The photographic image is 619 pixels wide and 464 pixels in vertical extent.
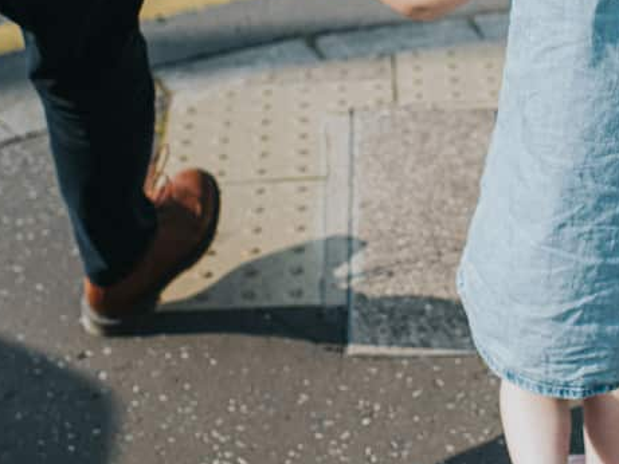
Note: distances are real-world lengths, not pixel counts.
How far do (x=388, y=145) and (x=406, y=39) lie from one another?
1.71ft

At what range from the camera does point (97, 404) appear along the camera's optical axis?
2817mm

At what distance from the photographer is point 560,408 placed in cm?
226

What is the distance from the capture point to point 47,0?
2.26m

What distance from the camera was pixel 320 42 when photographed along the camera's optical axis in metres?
3.88

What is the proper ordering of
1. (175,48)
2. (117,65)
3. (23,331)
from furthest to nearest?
(175,48), (23,331), (117,65)

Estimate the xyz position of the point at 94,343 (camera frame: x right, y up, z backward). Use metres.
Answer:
(-0.40, -0.21, -2.96)

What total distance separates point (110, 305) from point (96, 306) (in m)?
0.03

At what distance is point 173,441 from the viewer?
2.73 meters

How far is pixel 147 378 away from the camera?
2.86 metres

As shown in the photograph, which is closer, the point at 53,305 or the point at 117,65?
the point at 117,65

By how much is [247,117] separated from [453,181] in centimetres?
56

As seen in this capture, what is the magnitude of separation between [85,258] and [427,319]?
644 mm

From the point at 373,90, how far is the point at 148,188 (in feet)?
2.65

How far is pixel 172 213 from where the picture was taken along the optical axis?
9.53 feet

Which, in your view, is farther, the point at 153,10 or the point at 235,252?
the point at 153,10

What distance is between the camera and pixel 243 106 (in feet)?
11.9

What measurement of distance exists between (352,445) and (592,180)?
2.77 feet

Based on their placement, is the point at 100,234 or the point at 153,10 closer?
the point at 100,234

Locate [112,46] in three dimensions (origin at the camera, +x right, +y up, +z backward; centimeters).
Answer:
(-31, 30, -247)

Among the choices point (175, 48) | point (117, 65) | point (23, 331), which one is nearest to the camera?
point (117, 65)

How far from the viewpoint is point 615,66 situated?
6.46 ft

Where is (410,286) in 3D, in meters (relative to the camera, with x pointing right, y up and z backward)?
(0.20, -0.11, -3.01)
